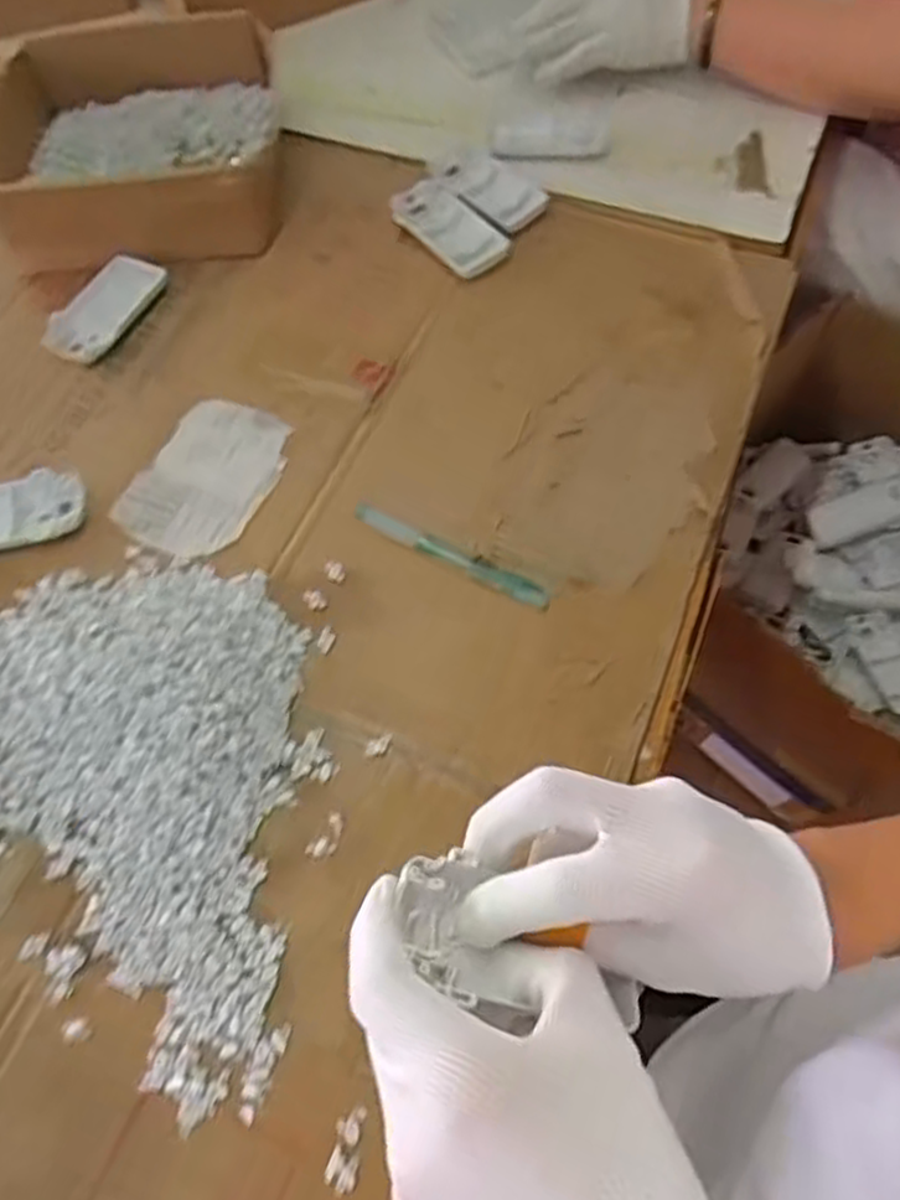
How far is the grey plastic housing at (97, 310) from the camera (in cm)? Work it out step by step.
Opposite edges: (58, 357), (152, 263)
Actual span parallel to the image plane ~ 9.4 cm
Span in the image = sqrt((152 - 58)**2 + (357 - 263)**2) = 133 px
Focal length ~ 880 px
Distance from the camera = focal length * actual span / span in the image = 880 * 9.4 / 133 = 62.2 cm
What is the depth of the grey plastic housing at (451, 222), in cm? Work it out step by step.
Opposite edges: (404, 190), (494, 267)
Actual span parallel to the image plane ~ 8.8 cm
Span in the image = sqrt((494 - 404)**2 + (267 - 190)**2) = 118 px
Distance from the camera = focal length * actual span / span in the image = 880 * 8.8 / 118 = 65.6 cm
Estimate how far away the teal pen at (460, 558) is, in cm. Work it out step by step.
Opposite edges: (356, 512), (549, 602)
Actual span parallel to the image plane ~ 12.7 cm
Span in the image = sqrt((549 - 356)**2 + (602 - 512)**2) = 213 px
Distance from the camera = focal length * actual span / span in the image = 880 * 12.7 / 213 = 52.5 cm
